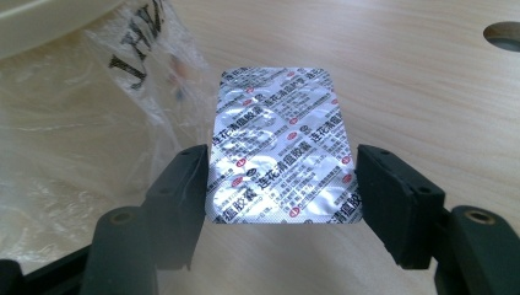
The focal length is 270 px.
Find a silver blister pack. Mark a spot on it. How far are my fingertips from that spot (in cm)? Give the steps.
Where the fingertips would meet: pixel (280, 162), depth ≈ 11.2 cm
Silver blister pack: pixel (282, 177), depth ≈ 8.7 cm
Forward = object depth − fingertip depth = 8.7 − 11.2 = -2.5 cm
Right of the fingertips ≈ -0.1 cm
Down from the fingertips ≈ 0.3 cm
Total distance = √(forward² + right² + down²) = √((-2.5)² + (-0.1)² + 0.3²) = 2.5 cm
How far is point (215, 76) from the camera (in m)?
0.279
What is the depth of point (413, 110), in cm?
21.5
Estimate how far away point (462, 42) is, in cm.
25.6
